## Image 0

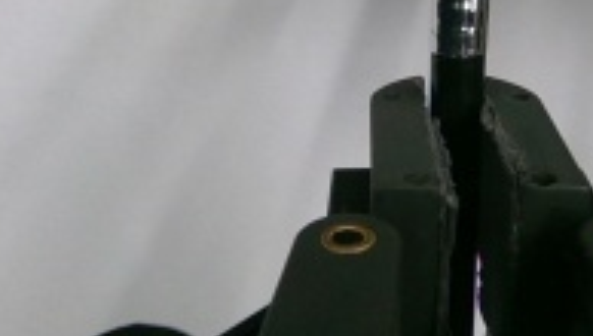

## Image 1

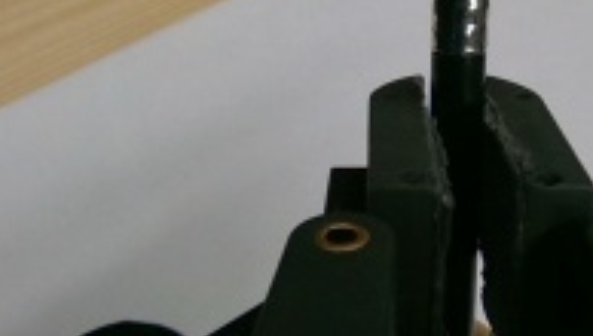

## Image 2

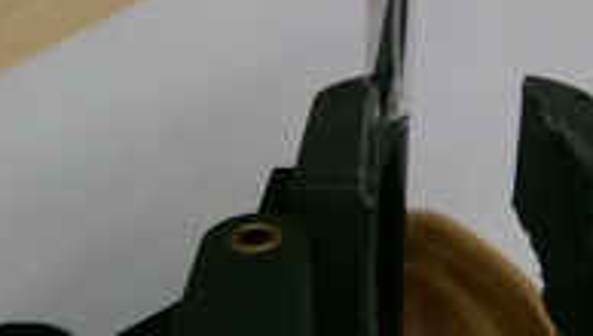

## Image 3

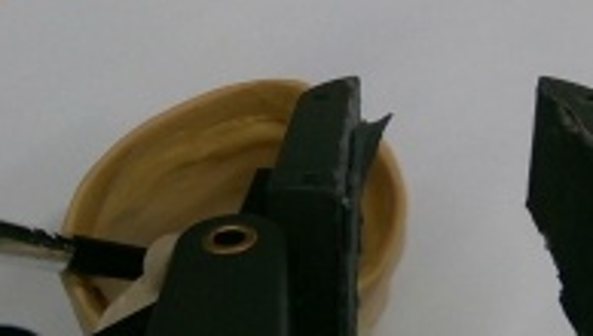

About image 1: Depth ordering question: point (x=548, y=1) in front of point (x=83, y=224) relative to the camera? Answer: No
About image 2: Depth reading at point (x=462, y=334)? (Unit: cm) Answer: Around 15.3 centimeters
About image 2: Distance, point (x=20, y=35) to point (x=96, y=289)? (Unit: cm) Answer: Around 12.9 centimeters
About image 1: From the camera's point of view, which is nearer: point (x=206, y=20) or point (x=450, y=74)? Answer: Point (x=450, y=74)
